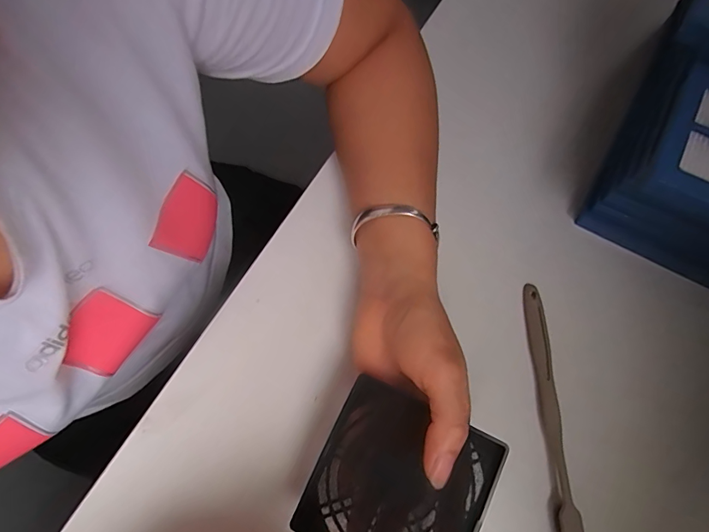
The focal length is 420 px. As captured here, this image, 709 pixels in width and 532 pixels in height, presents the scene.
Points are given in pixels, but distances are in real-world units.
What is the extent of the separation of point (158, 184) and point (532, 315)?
0.274 m

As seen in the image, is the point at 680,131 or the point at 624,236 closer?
the point at 680,131

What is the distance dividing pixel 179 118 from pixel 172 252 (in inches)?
3.60

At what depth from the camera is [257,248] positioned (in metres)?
0.558

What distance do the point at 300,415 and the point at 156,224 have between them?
161mm

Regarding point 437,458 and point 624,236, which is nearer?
point 437,458

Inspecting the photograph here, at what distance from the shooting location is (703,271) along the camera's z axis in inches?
12.00

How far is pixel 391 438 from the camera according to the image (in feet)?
0.822

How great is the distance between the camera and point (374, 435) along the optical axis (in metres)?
0.252

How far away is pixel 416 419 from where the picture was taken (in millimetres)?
248

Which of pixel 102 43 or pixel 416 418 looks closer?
pixel 102 43

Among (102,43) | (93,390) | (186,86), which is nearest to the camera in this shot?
(102,43)

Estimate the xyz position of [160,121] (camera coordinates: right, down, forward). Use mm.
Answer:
(-106, -79, 234)

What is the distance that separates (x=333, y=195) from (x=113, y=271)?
0.541 feet

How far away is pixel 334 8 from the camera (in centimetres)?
25.4

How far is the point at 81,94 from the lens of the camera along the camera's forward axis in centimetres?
19.5

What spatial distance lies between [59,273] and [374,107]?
233 millimetres

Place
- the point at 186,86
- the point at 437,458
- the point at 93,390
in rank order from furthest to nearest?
the point at 93,390 > the point at 186,86 > the point at 437,458

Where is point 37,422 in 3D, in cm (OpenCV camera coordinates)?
(-20.0, 9.9, 27.0)

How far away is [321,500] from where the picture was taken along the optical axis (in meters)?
0.247

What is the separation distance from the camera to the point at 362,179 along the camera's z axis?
1.087 feet

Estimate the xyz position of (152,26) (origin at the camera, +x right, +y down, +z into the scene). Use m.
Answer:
(-0.091, -0.108, 0.196)

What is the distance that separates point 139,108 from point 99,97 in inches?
0.82
